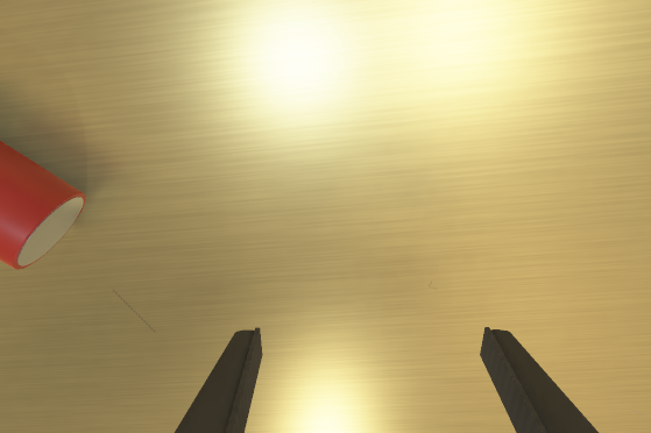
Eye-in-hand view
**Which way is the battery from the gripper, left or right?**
Left.

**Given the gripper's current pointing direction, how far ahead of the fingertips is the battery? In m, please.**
0.03 meters.

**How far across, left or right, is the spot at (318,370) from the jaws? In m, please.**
Left 0.02 meters.

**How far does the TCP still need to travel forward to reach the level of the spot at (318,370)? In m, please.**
0.05 meters.

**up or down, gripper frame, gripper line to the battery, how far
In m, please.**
Up 0.03 meters.

